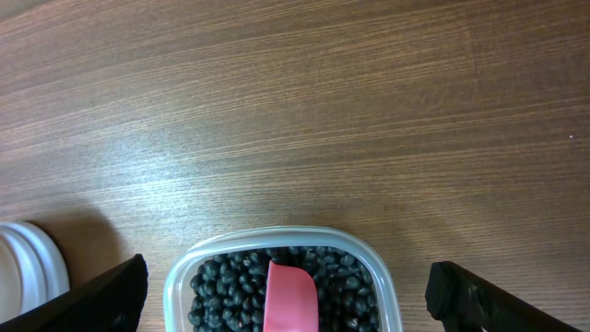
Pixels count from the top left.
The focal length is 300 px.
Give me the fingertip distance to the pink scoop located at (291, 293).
I'd put it at 111 millimetres.

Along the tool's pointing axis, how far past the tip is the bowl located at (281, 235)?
Looks like 88 millimetres.

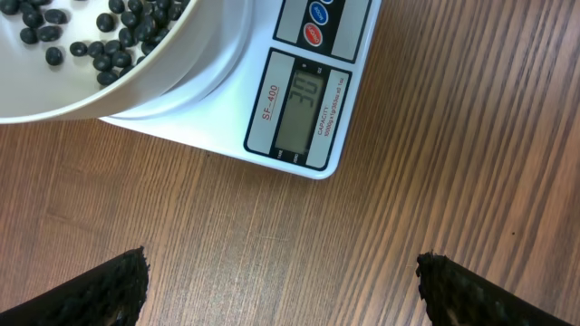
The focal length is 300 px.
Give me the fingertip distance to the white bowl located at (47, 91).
I'd put it at 168 millimetres.

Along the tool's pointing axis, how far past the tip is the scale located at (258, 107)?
Looks like 112 millimetres.

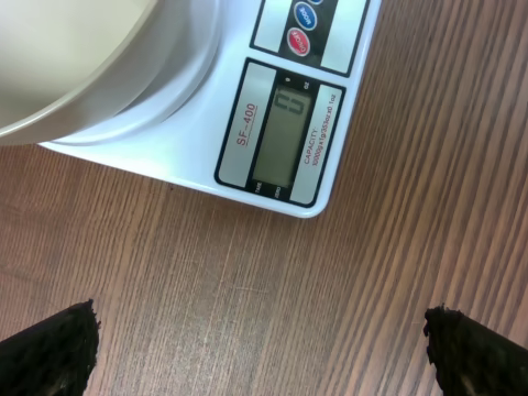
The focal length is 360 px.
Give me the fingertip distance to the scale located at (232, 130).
I'd put it at 116 millimetres.

